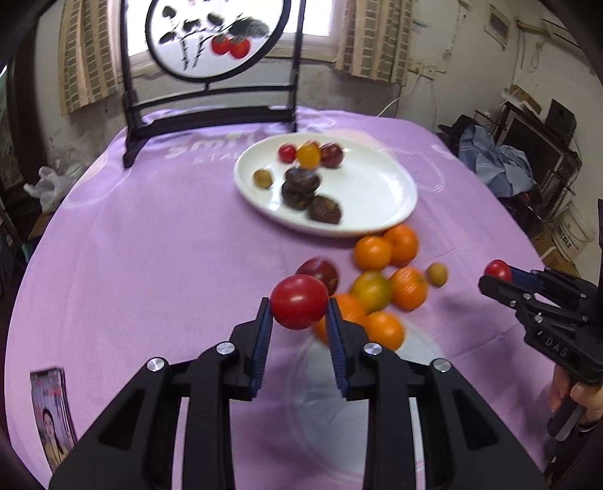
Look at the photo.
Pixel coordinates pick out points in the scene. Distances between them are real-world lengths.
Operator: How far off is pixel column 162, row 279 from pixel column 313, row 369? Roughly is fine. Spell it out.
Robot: Seventeen centimetres
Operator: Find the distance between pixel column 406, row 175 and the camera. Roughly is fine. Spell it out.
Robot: Thirty-two centimetres
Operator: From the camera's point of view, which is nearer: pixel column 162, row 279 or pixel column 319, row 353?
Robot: Pixel column 319, row 353
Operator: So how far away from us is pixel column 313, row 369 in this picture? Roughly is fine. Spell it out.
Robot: Seventeen centimetres
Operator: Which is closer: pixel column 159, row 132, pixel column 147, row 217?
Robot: Pixel column 147, row 217
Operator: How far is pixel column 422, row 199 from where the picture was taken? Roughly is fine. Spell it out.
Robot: Thirty-three centimetres
